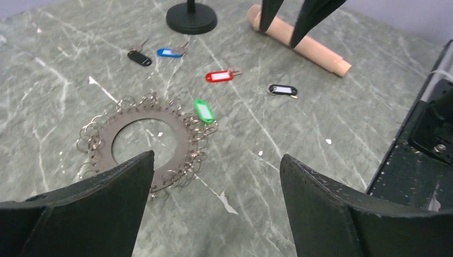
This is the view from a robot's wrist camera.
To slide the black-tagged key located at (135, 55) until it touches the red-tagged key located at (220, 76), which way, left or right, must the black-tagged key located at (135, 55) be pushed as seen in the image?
Right.

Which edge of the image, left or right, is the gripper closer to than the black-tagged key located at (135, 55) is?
Right.

